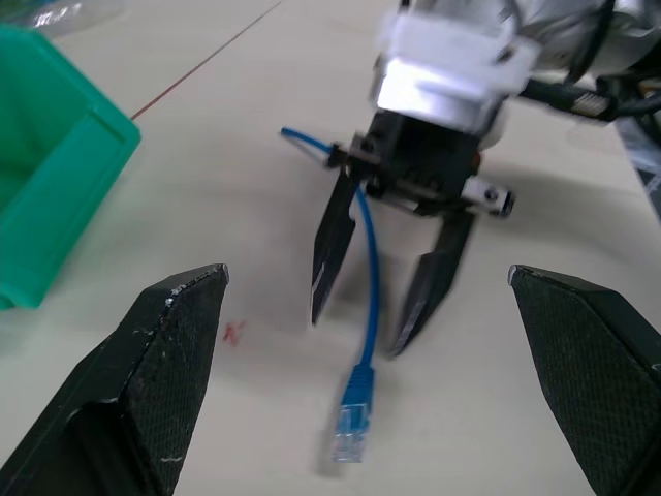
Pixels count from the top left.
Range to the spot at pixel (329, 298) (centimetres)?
21 centimetres.

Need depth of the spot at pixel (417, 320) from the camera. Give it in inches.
7 inches.

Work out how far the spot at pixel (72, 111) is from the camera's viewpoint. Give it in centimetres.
21 centimetres.

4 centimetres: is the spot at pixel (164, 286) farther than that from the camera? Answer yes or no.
Yes.

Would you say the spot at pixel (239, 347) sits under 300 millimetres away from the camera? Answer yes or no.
Yes.

